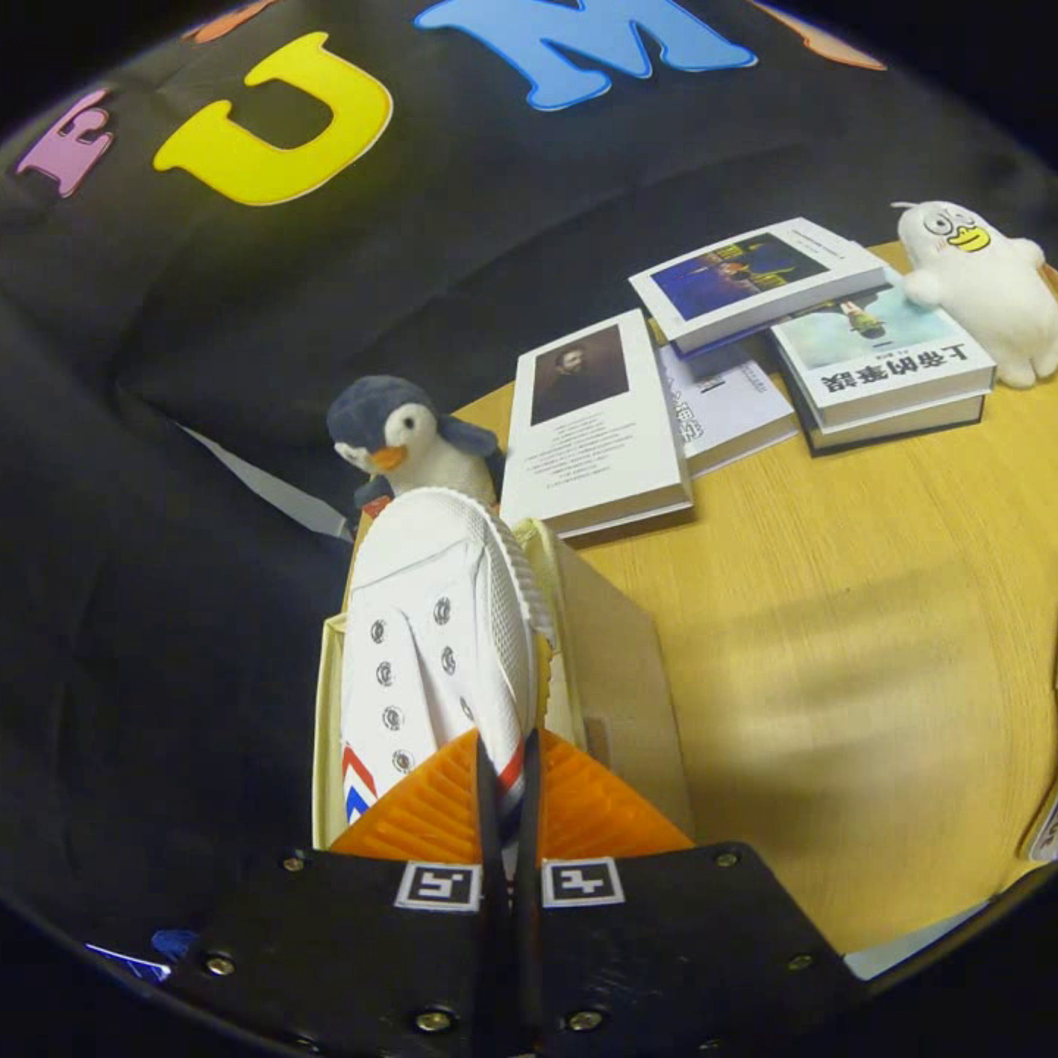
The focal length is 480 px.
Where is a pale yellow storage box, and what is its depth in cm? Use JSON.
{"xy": [609, 695], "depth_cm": 22.7}
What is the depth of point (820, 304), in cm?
31.1
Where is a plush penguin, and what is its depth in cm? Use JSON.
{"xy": [413, 445], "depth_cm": 42.3}
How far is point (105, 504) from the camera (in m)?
0.637
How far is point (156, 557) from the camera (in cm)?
70.7
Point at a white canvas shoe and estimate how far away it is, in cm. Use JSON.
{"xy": [426, 681], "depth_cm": 14.9}
